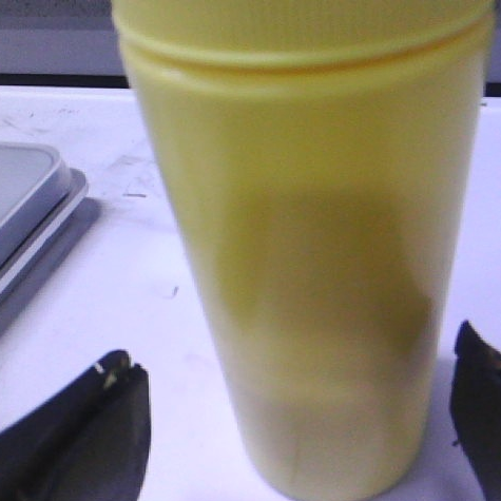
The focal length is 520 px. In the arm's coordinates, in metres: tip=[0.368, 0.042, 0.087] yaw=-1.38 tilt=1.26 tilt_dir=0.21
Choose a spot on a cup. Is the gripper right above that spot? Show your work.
Cup: pixel (311, 123)
Spot straight below the gripper: (298, 383)
Error right in the picture ≈ 0.006 m
Error up in the picture ≈ -0.004 m
Picture right, in the arm's axes = (cos(yaw), sin(yaw)) = (cos(-1.38), sin(-1.38)) = (0.190, -0.982)
Picture up, in the arm's axes = (-sin(yaw), cos(yaw)) = (0.982, 0.190)
Move = error right × picture right + error up × picture up = 0.006 × (0.190, -0.982) + (-0.004) × (0.982, 0.190) = (-0.003, -0.007) m
Goal = tip + move = (0.368, 0.042) + (-0.003, -0.007) = (0.365, 0.035) m
Distance to move = √((-0.003)² + (-0.007)²) = 0.008 m
Lined up (within 0.02 m)? 0.008 < 0.02, so yes
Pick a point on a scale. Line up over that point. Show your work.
Scale: pixel (16, 192)
Spot straight below the gripper: (298, 383)
Error right in the picture ≈ -0.132 m
Error up in the picture ≈ 0.138 m
Picture right, in the arm's axes = (cos(yaw), sin(yaw)) = (cos(-1.38), sin(-1.38)) = (0.190, -0.982)
Picture up, in the arm's axes = (-sin(yaw), cos(yaw)) = (0.982, 0.190)
Move = error right × picture right + error up × picture up = -0.132 × (0.190, -0.982) + 0.138 × (0.982, 0.190) = (0.110, 0.156) m
Goal = tip + move = (0.368, 0.042) + (0.110, 0.156) = (0.478, 0.198) m
Distance to move = √(0.110² + 0.156²) = 0.191 m
Lined up before the move (within 0.02 m)? 0.191 ≥ 0.02, so no
